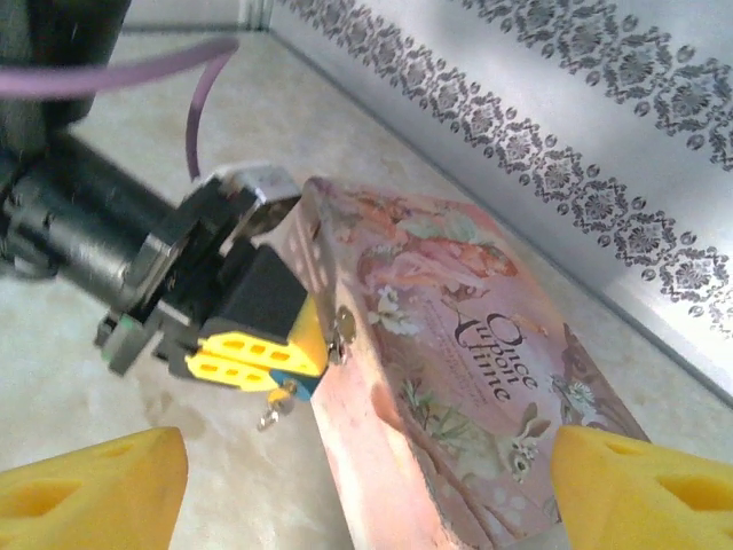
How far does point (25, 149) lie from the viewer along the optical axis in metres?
0.17

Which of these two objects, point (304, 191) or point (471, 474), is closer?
point (471, 474)

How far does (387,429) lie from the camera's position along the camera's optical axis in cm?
21.5

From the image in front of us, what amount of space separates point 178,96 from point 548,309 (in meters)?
0.47

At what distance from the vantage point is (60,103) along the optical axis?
167mm

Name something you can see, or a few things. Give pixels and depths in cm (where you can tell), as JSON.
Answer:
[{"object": "key", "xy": [268, 418]}, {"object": "pink box", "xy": [458, 378], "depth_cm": 25.1}]

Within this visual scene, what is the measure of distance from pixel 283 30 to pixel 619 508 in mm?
845

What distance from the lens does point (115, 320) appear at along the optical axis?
8.01 inches

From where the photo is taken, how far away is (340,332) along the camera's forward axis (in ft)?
0.84

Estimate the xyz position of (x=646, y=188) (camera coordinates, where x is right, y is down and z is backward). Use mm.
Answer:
(297, -97, -474)

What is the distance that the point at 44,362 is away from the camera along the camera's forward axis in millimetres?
283

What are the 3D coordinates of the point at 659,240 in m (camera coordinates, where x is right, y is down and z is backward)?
(0.315, -0.043, -0.481)

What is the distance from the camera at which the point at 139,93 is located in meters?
0.51

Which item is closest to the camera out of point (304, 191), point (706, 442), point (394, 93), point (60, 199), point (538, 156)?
point (60, 199)

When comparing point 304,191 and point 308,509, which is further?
point 304,191

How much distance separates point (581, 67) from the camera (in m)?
0.48

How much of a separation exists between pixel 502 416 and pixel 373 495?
0.08 m

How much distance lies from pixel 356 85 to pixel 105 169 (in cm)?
56.3
